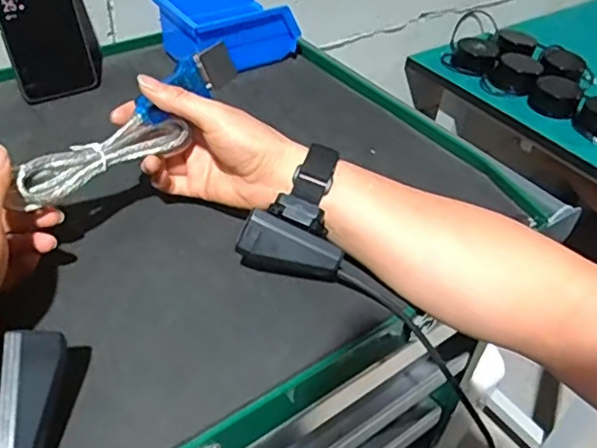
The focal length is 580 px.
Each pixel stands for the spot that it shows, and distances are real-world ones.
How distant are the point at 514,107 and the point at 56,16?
658 mm

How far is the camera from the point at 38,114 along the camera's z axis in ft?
1.866

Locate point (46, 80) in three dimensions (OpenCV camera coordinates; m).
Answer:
(-0.259, -0.147, 0.580)

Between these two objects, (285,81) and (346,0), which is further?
(346,0)

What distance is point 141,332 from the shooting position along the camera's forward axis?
0.377 metres

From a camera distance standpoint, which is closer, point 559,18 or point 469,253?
point 469,253

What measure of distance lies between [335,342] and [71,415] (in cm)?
16.8

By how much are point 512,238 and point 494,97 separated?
57.8 cm

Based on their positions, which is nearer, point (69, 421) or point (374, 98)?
point (69, 421)

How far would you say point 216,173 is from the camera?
0.449 metres

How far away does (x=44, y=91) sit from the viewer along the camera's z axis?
58.0 centimetres

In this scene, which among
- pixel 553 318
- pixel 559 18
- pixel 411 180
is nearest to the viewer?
pixel 553 318

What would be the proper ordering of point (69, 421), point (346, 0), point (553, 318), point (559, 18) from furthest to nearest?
point (559, 18), point (346, 0), point (553, 318), point (69, 421)

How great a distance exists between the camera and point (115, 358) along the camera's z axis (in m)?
0.362

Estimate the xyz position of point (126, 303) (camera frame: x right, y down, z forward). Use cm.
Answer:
(-11.9, 5.5, 39.5)

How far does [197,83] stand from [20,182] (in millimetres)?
152

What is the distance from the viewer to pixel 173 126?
0.438 meters

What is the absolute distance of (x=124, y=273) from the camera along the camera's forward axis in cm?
41.6

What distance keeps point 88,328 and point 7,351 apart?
0.250ft

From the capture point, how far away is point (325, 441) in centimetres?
50.4

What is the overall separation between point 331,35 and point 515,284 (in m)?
0.792

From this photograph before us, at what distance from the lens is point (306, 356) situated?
37.6 centimetres

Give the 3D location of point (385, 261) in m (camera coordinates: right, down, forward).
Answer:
(0.060, 0.026, 0.402)
